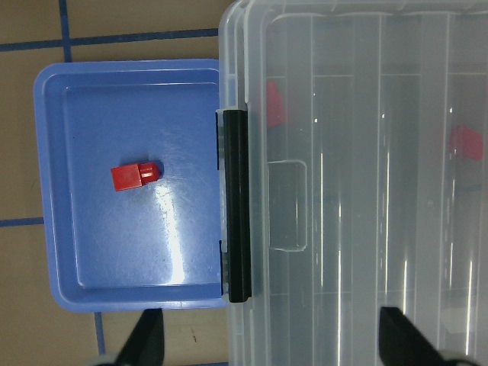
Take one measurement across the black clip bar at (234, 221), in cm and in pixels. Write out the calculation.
Actual size ≈ 17.5 cm
Endpoints: (232, 110), (236, 302)
Apparent size = √((236 - 232)² + (302 - 110)²) = 192 px
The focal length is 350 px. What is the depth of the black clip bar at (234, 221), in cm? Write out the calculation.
Depth = focal length · actual size / apparent size = 350 · 17.5 / 192 = 31.9 cm
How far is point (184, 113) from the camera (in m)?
0.479
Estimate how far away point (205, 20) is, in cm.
47.0
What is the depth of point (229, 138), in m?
0.316
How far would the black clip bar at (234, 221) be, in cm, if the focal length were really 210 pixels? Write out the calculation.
Depth = focal length · actual size / apparent size = 210 · 17.5 / 192 = 19.1 cm
